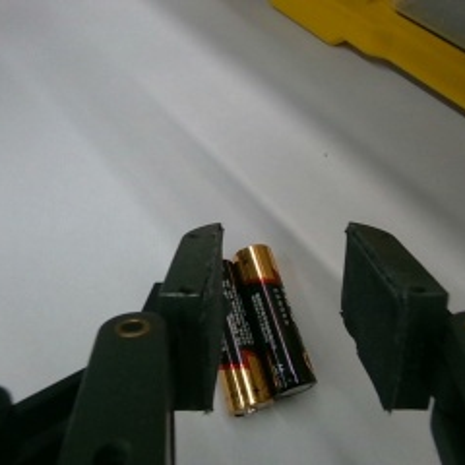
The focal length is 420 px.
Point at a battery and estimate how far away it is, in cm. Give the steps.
Position in the image: (287, 367)
Edge pixels: (248, 247), (296, 392)
Span in the image = √((296 - 248)² + (392 - 247)²) = 153 px
Actual span ≈ 4.9 cm
Distance from the camera = focal length × actual span / span in the image = 420 × 4.9 / 153 = 13.5 cm
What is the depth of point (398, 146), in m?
0.18
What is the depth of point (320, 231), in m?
0.16
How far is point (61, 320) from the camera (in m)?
0.15
